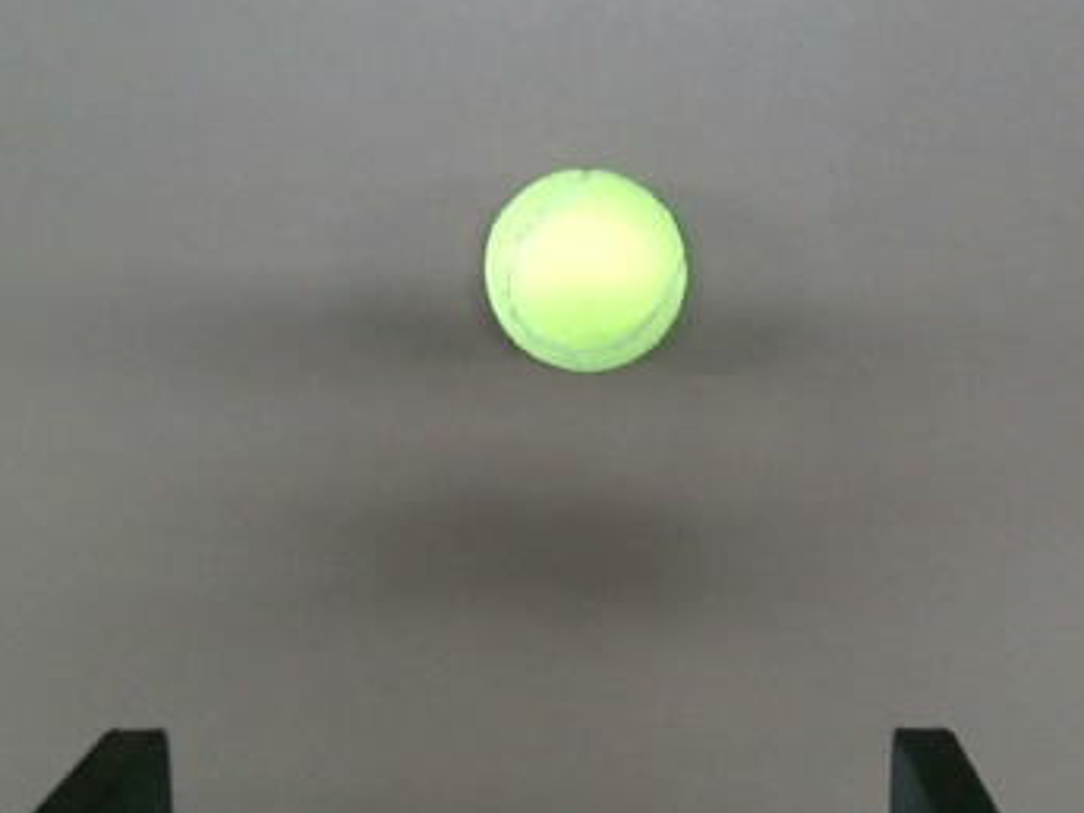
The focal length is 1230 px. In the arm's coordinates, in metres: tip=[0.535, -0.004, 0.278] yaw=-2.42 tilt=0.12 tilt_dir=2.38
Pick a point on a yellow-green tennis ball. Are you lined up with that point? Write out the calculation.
Yellow-green tennis ball: at (584, 259)
Where the gripper would land: (571, 339)
Gap right in the image ≈ 0.005 m
Gap up in the image ≈ 0.027 m
Image right, in the arm's axes = (cos(yaw), sin(yaw)) = (cos(-2.42), sin(-2.42)) = (-0.751, -0.661)
Image up, in the arm's axes = (-sin(yaw), cos(yaw)) = (0.661, -0.751)
Move = gap right × image right + gap up × image up = 0.005 × (-0.751, -0.661) + 0.027 × (0.661, -0.751) = (0.014, -0.024) m
New position = tip + move = (0.535, -0.004) + (0.014, -0.024) = (0.549, -0.028) m
Distance to move = √(0.014² + (-0.024)²) = 0.028 m
Lined up (within 0.02 m)? 0.028 ≥ 0.02, so no
